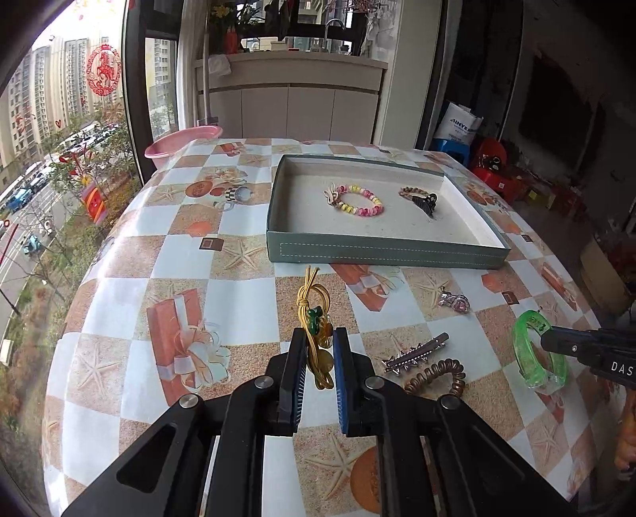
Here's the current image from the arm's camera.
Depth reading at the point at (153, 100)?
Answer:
84.8 cm
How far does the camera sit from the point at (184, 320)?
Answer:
17.5 cm
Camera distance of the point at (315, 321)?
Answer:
11.6 cm
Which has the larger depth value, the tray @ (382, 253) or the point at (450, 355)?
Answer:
the tray @ (382, 253)
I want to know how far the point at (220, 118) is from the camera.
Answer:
123.1 cm
